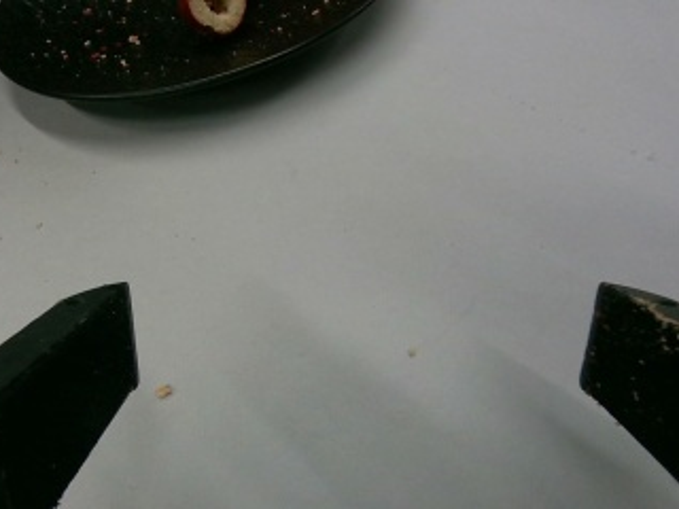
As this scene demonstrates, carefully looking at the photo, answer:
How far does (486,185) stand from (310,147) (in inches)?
2.56

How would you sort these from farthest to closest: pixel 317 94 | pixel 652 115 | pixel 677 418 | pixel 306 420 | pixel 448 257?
pixel 317 94 → pixel 652 115 → pixel 448 257 → pixel 306 420 → pixel 677 418

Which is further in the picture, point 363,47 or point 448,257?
point 363,47

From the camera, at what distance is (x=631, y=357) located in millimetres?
77

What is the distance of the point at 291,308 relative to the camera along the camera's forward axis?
137 mm

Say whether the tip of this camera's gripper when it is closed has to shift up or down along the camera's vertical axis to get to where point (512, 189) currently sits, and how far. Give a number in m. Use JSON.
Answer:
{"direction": "up", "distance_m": 0.027}

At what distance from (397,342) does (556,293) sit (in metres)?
0.05

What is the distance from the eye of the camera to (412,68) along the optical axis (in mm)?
194

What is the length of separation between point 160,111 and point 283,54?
0.07m

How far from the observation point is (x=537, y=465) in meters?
0.11

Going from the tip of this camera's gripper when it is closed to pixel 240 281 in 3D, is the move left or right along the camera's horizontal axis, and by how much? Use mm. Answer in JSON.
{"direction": "left", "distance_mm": 34}

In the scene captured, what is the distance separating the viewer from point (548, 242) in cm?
14.0

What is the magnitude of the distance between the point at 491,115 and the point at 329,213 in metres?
0.07

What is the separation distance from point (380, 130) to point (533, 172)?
0.06 metres

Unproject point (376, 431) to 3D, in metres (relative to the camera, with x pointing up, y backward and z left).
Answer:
(-0.044, -0.115, -0.009)

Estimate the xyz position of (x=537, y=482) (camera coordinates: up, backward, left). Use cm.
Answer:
(-5.1, -10.5, -4.4)

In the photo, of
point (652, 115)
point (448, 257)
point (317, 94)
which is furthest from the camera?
point (317, 94)

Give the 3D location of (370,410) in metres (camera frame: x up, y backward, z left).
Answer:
(-0.040, -0.118, -0.008)

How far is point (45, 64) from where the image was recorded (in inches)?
7.72

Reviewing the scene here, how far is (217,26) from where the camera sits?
0.651 ft

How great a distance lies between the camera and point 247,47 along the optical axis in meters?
0.19

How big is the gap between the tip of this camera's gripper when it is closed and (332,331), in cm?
2.4

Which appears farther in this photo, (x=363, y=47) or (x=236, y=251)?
(x=363, y=47)

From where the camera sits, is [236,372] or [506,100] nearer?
[236,372]

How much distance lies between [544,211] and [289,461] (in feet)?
0.34

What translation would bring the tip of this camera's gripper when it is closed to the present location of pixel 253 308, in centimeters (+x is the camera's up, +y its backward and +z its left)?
(-1.0, -2.5, 2.9)

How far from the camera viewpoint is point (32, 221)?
168mm
